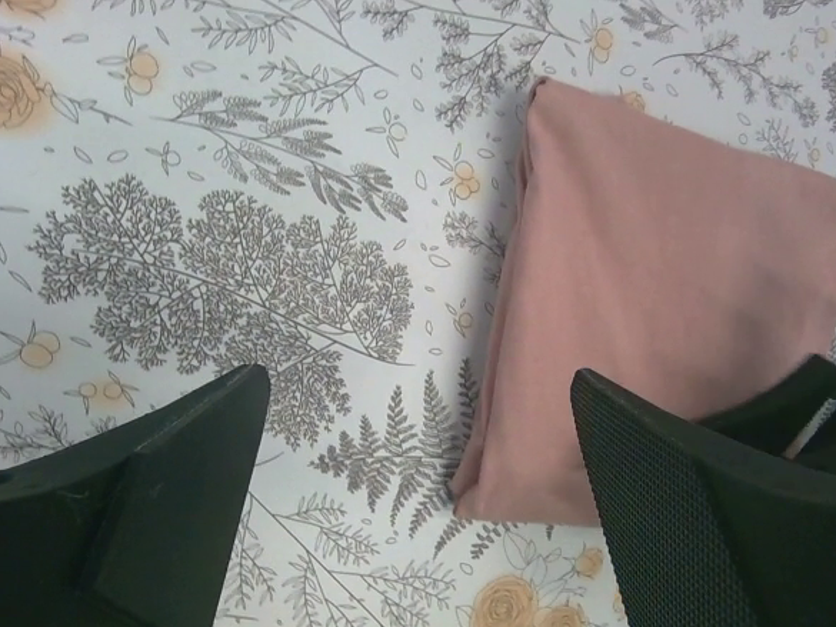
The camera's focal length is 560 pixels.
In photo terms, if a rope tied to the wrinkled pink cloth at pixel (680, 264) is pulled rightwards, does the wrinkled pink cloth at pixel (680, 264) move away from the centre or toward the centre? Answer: away from the centre
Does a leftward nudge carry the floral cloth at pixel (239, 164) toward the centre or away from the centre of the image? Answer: away from the centre
